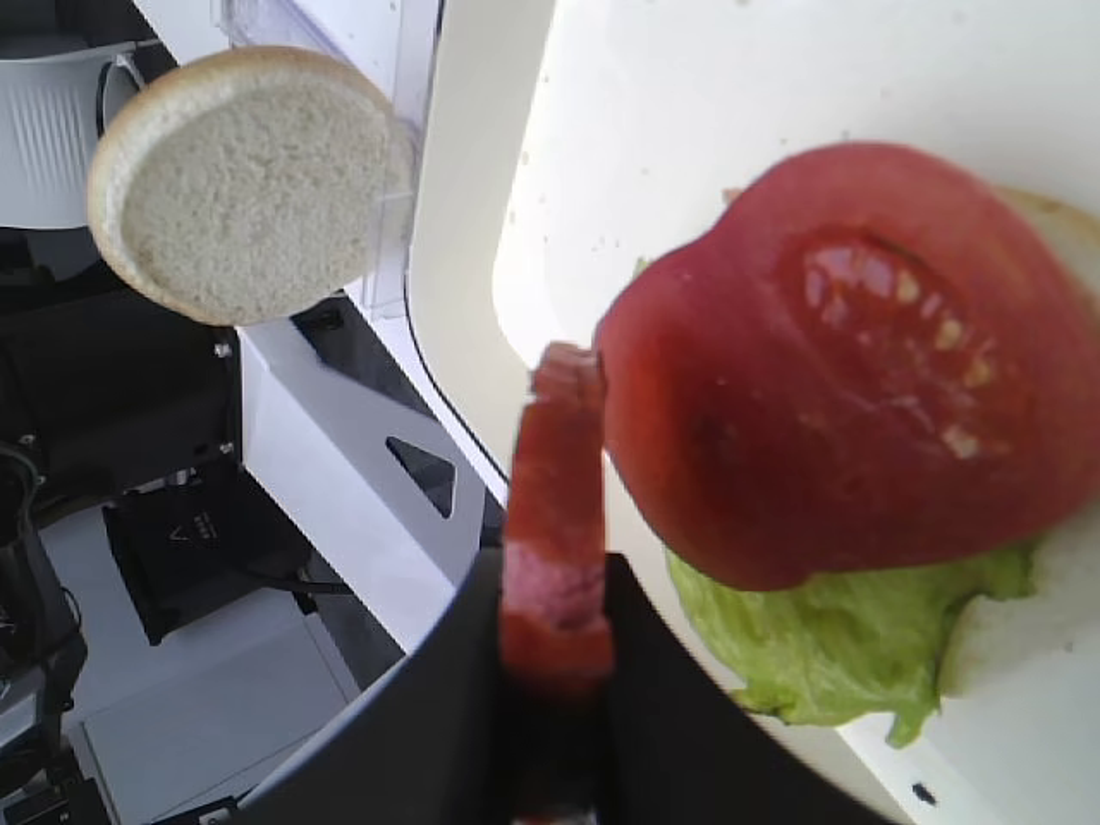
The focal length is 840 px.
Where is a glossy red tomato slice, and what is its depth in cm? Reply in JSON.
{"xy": [853, 378], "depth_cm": 11.9}
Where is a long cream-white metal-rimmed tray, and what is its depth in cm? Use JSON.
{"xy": [593, 124], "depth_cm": 19.4}
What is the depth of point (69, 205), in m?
1.78
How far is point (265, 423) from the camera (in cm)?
40.8
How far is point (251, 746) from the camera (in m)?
2.75
